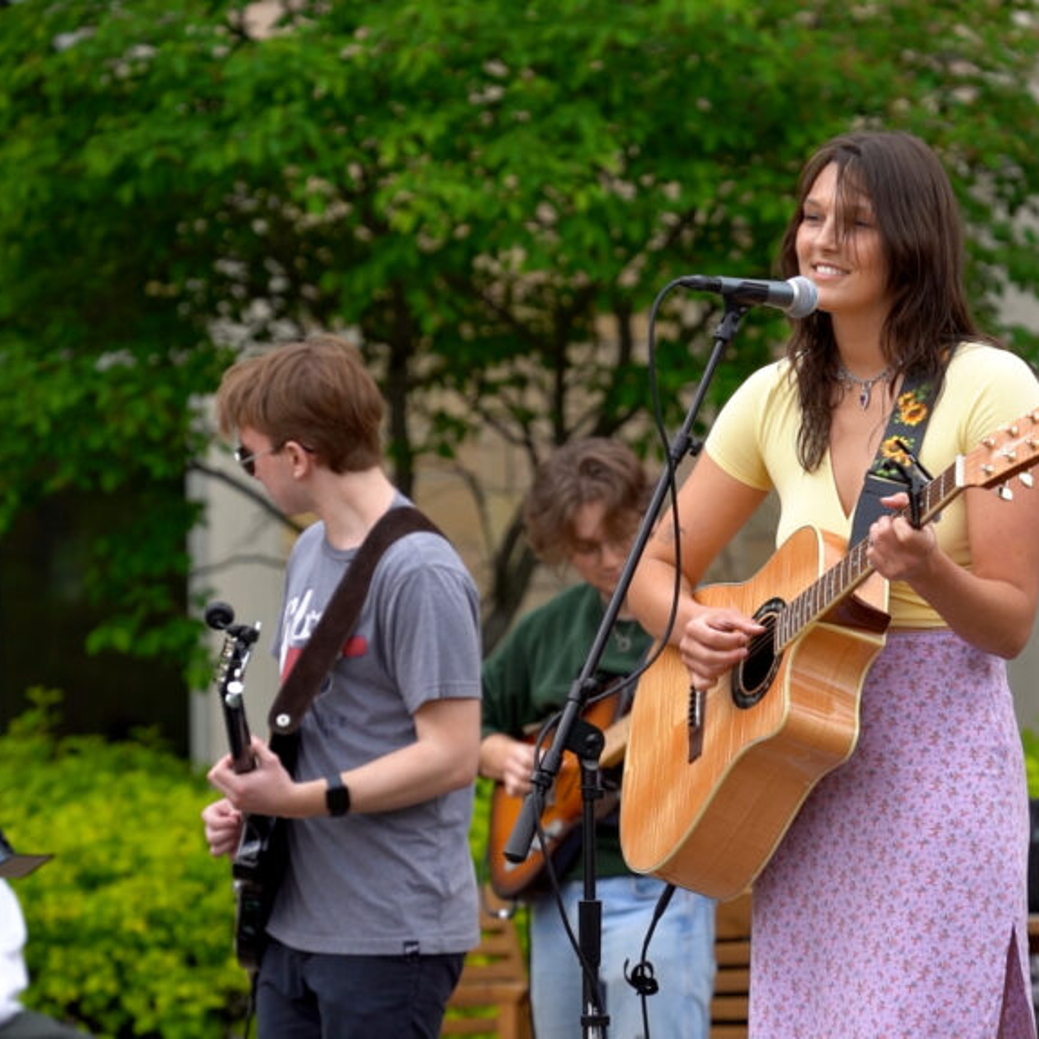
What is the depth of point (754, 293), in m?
6.664
